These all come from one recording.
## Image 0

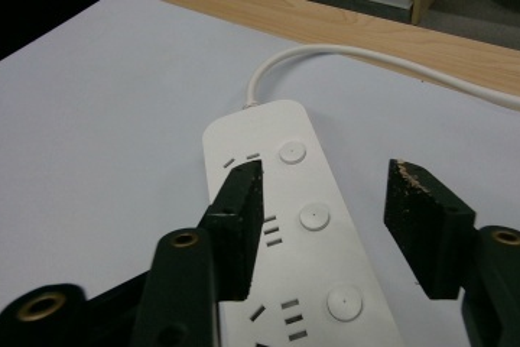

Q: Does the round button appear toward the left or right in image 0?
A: Right.
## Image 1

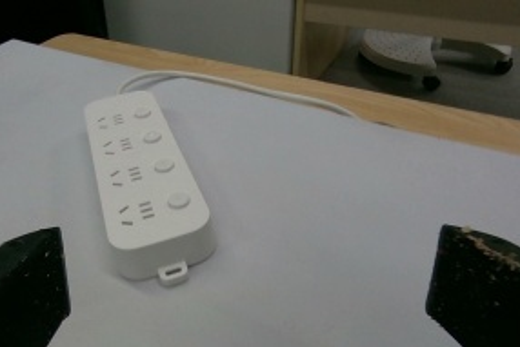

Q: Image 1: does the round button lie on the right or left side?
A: Left.
